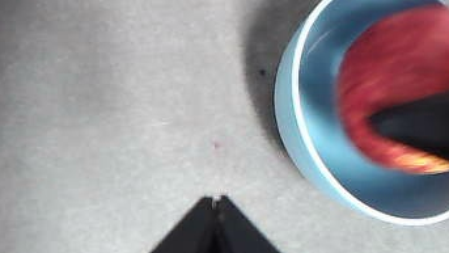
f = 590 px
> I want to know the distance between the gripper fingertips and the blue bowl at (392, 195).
19.1 centimetres.
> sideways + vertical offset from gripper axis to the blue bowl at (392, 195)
8.6 centimetres right, 7.8 centimetres down.
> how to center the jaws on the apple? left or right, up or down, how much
8.4 centimetres right, 0.2 centimetres up.
